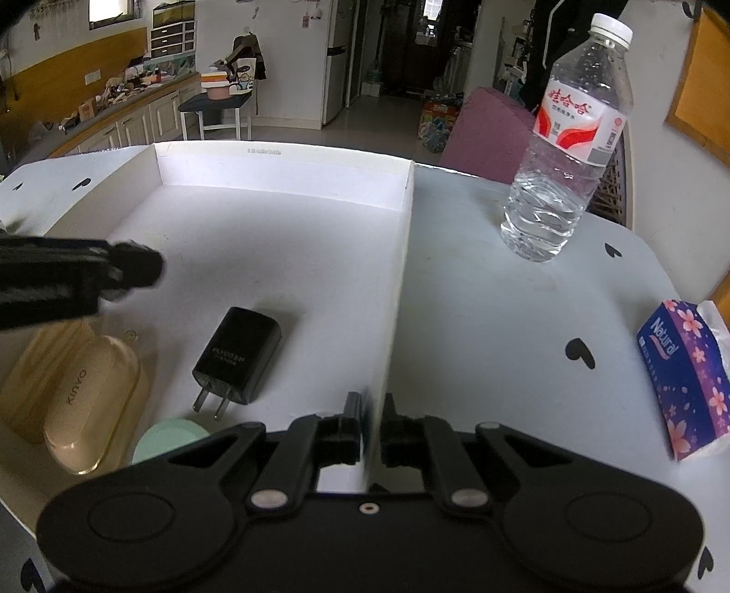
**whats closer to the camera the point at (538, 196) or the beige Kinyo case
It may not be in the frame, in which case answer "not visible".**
the beige Kinyo case

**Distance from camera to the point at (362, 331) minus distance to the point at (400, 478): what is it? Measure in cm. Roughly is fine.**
about 6 cm

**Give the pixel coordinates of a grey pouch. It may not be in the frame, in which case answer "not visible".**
not visible

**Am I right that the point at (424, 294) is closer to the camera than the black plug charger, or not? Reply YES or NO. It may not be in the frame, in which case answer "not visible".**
NO

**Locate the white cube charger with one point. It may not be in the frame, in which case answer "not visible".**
not visible

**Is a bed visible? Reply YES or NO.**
NO

